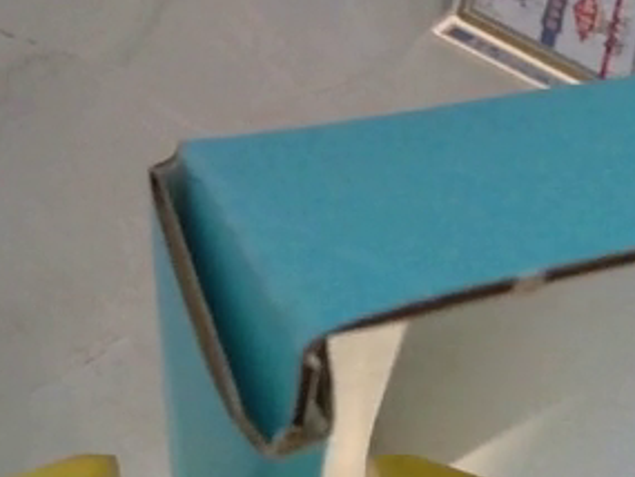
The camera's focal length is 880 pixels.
Judging by eye, the spot at pixel (94, 402) is 11.2 inches from the camera.
Measured from the camera, the spot at pixel (326, 74) is 13.2 inches away.
Going straight from the spot at pixel (94, 402) to the spot at pixel (159, 154) covers 3.4 inches.
The segment joining the spot at pixel (152, 27) and the spot at pixel (63, 85) has a length of 1.6 inches.
The camera is separated from the spot at pixel (63, 85) by 11.6 inches.
The spot at pixel (70, 186) appears at a camera distance of 11.5 inches.
